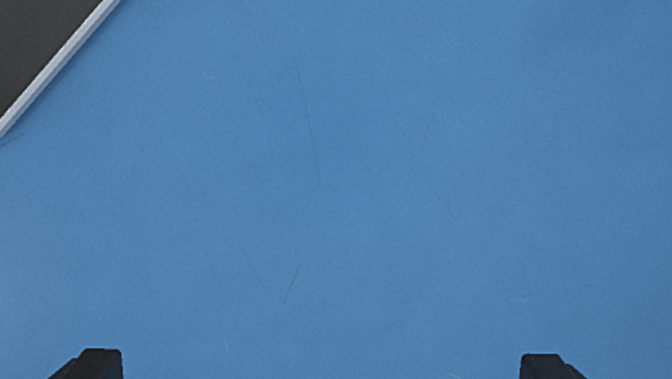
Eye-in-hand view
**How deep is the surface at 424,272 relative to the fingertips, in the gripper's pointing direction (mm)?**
97 millimeters.

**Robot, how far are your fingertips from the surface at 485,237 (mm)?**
117 millimeters.

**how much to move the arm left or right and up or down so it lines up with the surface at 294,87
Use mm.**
Left by 11 millimeters, then up by 45 millimeters.

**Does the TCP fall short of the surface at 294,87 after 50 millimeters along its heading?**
Yes.

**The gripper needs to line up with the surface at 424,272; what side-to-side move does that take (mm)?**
Right by 40 millimeters.

